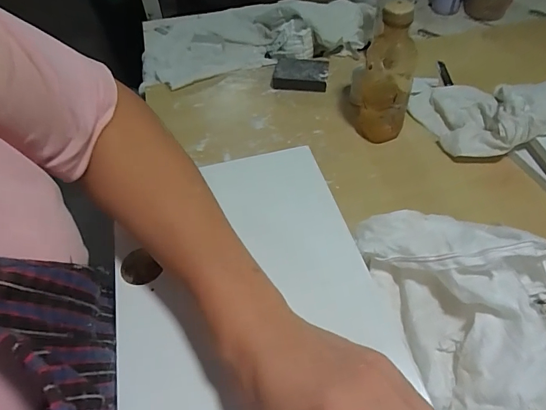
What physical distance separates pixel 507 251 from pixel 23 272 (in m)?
0.336

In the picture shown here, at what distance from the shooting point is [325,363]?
210mm

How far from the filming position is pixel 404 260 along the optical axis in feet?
1.180

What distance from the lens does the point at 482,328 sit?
0.326 meters

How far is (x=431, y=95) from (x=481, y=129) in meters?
0.113

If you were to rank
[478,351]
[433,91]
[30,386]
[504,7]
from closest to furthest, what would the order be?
[30,386] < [478,351] < [433,91] < [504,7]

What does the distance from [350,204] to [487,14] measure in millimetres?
663

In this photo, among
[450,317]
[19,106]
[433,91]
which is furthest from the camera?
[433,91]

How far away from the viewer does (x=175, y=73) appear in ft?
2.652

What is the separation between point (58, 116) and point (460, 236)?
12.90 inches

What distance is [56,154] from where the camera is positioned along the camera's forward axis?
0.873ft

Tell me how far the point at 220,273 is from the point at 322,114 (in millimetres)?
501

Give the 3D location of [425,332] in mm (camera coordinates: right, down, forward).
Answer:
(129, 107, 339)

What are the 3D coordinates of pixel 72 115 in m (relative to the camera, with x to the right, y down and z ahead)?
(-0.124, -0.055, 0.252)

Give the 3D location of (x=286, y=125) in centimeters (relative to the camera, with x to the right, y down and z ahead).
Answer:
(2.3, -13.4, 67.4)

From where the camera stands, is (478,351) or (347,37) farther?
(347,37)

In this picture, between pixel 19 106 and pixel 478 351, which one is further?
pixel 478 351

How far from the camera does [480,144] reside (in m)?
0.591

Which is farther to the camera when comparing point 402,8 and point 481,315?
point 402,8

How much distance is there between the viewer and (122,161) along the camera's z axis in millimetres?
283

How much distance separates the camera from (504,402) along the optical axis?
29.9cm

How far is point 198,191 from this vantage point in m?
0.287

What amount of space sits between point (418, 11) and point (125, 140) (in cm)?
92.1
